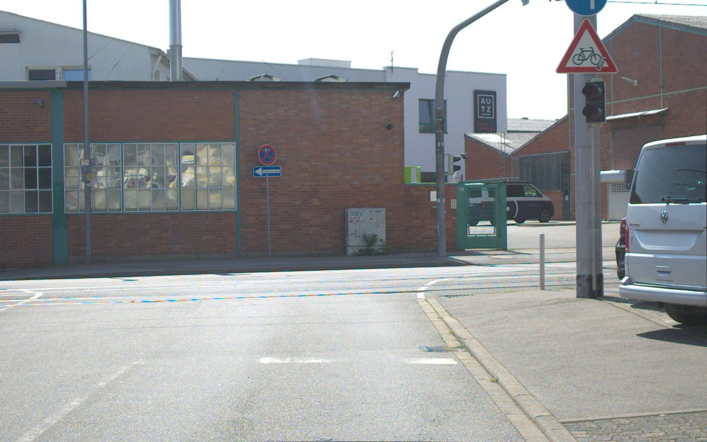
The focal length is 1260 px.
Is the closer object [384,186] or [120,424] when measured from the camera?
[120,424]

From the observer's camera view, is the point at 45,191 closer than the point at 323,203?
No

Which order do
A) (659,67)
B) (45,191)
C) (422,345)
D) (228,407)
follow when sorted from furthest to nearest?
(659,67) → (45,191) → (422,345) → (228,407)

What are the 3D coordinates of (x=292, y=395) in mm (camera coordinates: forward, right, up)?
(9887, -462, -1393)

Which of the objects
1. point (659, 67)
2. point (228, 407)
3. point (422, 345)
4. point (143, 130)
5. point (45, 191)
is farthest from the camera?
point (659, 67)

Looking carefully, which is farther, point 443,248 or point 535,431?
point 443,248

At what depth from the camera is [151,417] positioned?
8981 mm

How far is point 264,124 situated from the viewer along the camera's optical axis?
36740 millimetres

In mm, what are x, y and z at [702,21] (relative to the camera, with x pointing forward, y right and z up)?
(51873, 14453, 7964)

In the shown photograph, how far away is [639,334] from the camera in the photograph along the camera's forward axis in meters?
13.1

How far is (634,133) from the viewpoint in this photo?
55092 mm

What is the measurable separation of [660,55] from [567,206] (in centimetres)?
1054

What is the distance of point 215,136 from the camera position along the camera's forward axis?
36418mm

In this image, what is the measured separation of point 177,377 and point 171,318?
602 cm

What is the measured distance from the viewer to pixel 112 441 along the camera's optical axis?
7.93 metres

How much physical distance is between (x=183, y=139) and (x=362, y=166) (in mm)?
5310

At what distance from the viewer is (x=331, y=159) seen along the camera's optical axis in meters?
37.1

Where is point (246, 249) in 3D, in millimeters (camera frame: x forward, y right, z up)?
(36645, -3023, -939)

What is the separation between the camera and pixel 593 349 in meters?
12.2

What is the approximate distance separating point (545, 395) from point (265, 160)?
1077 inches

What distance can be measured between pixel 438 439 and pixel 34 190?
29.2 metres

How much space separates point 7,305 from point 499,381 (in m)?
11.3

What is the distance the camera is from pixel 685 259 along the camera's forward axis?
39.4 ft
